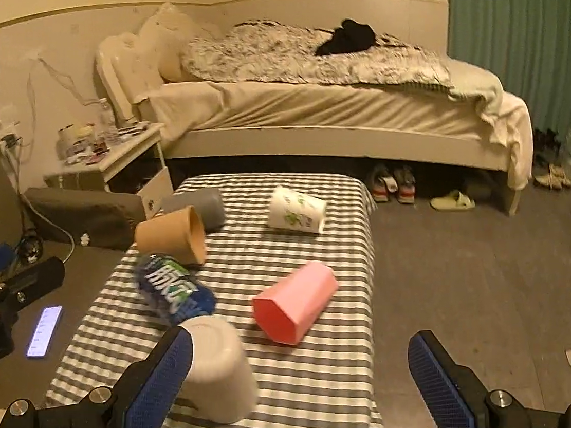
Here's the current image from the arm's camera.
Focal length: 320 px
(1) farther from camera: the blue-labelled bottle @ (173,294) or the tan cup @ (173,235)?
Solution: The tan cup
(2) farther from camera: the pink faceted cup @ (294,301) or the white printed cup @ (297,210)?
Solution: The white printed cup
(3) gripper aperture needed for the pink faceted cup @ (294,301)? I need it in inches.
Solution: Approx. 2.4 inches
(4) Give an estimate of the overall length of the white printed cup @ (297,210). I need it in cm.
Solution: Approx. 8.6 centimetres
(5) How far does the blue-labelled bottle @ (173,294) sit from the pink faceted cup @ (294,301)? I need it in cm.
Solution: Approx. 13.3 centimetres
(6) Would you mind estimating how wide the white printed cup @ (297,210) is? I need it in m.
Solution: Approx. 0.060 metres
